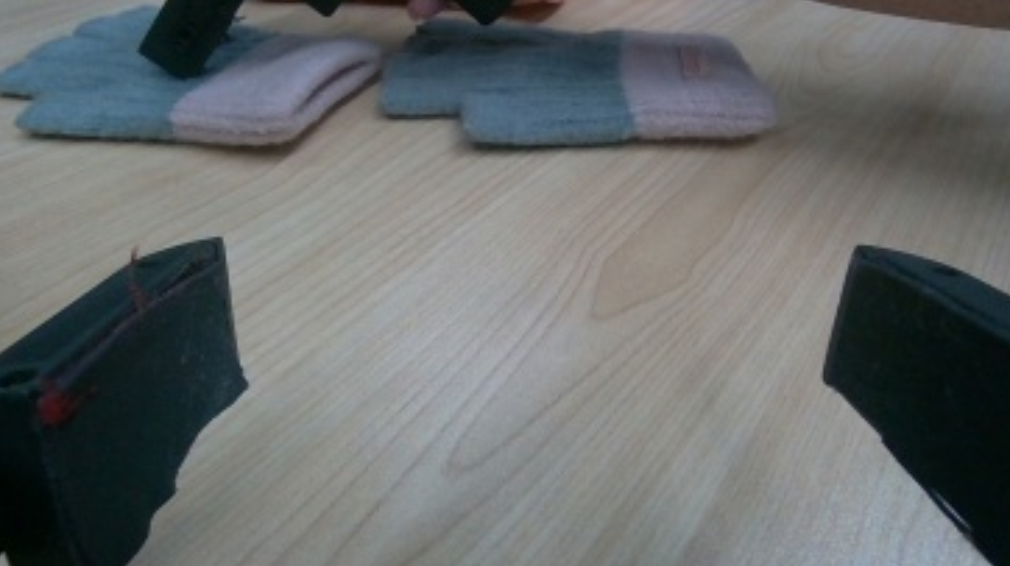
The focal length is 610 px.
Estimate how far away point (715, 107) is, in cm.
23.0
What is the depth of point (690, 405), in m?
0.147
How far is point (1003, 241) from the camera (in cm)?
19.3
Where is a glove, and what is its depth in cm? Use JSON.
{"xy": [280, 76], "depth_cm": 23.7}
